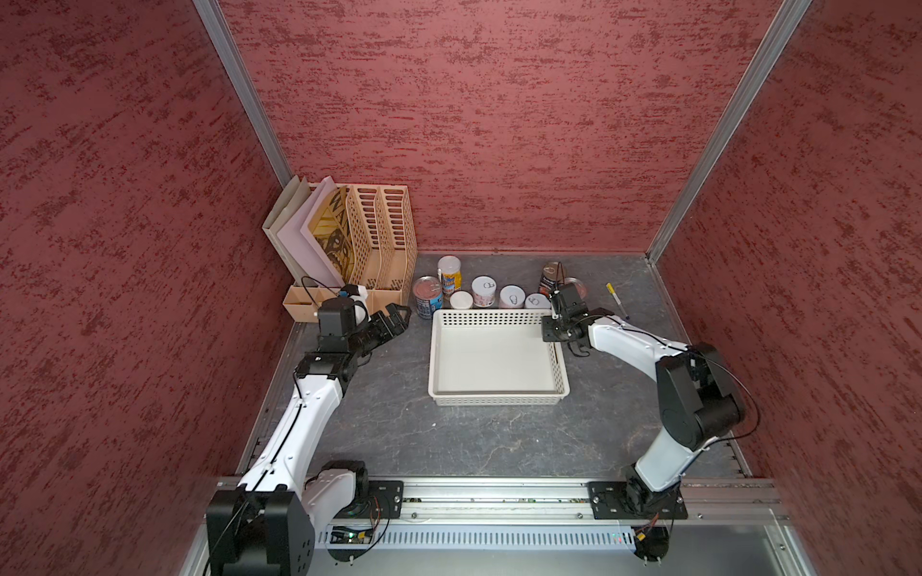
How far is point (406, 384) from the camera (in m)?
0.925
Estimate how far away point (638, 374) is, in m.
0.948
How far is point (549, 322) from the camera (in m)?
0.871
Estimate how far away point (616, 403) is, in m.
0.901
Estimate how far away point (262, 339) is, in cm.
93.1
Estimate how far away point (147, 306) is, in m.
0.602
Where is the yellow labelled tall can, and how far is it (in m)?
(448, 266), 1.011 m
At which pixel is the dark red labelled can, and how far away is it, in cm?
(552, 271), 104.8 cm
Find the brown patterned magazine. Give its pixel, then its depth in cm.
(329, 227), 99.0 cm
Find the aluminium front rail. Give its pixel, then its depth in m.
(448, 500), 0.769 m
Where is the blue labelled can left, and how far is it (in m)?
(427, 291), 0.990 m
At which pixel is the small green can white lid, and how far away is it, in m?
(535, 301), 1.030 m
